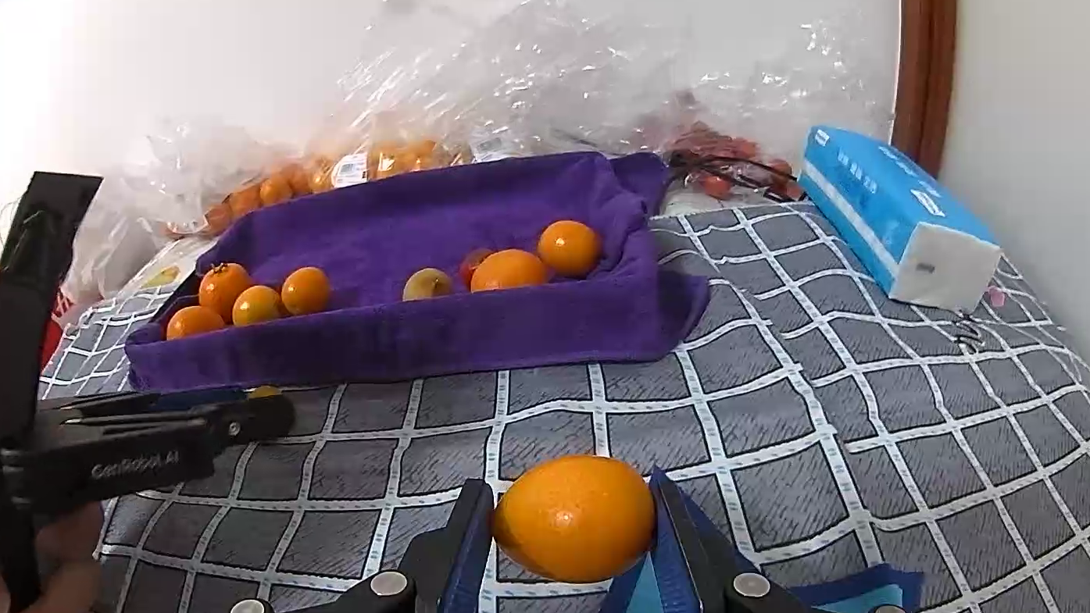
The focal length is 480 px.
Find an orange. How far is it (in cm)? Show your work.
Location: (576, 517)
Edges: (573, 455), (573, 582)
Size in pixels = 582 - 455 = 127 px
Physical size ≈ 2.9 cm
Distance from the camera = focal length × physical size / size in pixels = 480 × 2.9 / 127 = 11.0 cm
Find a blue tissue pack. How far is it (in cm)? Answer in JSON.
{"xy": [919, 242], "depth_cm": 20.6}
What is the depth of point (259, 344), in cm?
21.2
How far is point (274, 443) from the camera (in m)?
0.198
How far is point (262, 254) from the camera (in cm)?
34.5
